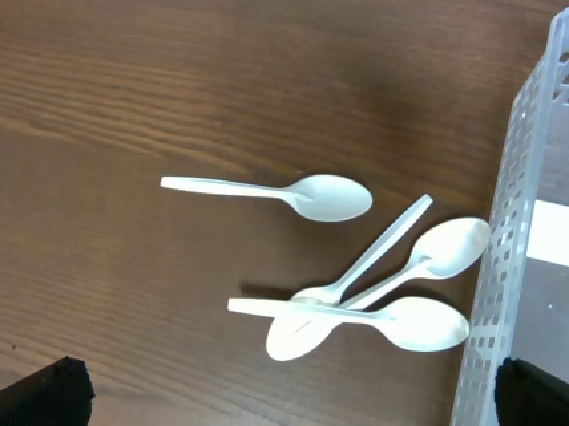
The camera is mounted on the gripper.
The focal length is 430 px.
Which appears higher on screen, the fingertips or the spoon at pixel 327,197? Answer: The spoon at pixel 327,197 is higher in the 2D image.
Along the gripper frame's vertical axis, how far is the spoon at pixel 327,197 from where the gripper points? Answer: It's 0.051 meters down.
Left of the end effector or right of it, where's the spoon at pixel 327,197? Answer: Hmm, right.
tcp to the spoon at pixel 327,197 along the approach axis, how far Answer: 0.238 meters ahead.
